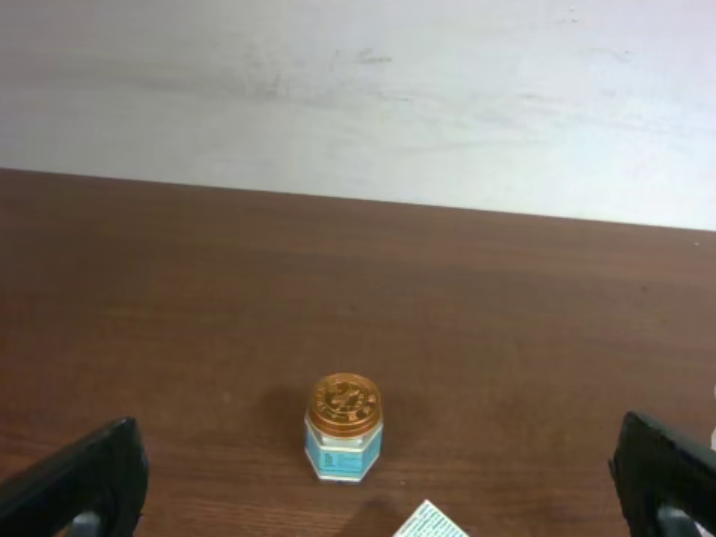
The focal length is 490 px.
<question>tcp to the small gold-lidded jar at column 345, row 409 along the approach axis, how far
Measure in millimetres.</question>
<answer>130 mm</answer>
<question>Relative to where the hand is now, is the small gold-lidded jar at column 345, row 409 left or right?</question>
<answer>left</answer>
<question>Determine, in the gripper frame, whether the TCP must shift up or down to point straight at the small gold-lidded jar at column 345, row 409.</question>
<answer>down</answer>
